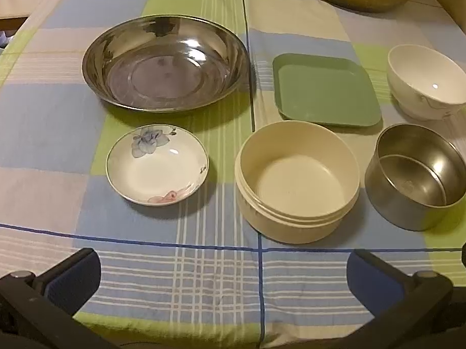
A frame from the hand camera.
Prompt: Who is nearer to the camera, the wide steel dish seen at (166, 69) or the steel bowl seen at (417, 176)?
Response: The steel bowl is in front.

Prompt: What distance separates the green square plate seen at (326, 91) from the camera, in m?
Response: About 0.476 meters from the camera.

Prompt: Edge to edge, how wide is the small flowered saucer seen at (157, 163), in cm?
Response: I'd say 10.5 centimeters.

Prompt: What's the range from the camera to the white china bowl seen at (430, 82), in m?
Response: That's 0.459 meters.

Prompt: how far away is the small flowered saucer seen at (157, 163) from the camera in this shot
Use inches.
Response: It's about 15.4 inches away.

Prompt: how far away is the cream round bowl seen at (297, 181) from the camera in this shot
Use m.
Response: 0.386 meters or so.

